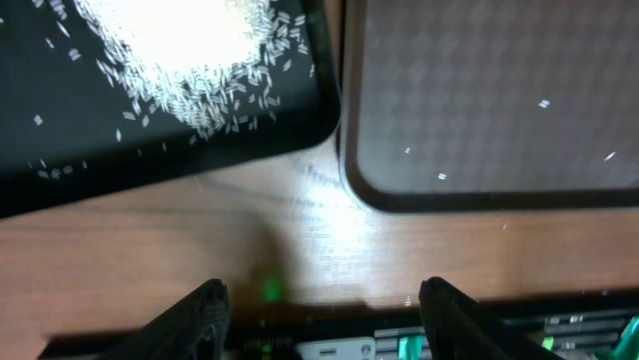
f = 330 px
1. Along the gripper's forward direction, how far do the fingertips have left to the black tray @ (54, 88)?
13.7 centimeters
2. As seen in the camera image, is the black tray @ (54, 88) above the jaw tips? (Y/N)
Y
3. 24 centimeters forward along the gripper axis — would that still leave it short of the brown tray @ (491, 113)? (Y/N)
N
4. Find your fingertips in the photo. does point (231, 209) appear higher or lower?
higher
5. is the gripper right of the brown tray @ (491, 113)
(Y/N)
N
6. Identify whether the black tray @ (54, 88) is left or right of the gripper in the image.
left
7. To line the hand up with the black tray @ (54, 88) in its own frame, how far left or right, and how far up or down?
left: 16.9 centimeters / up: 3.5 centimeters
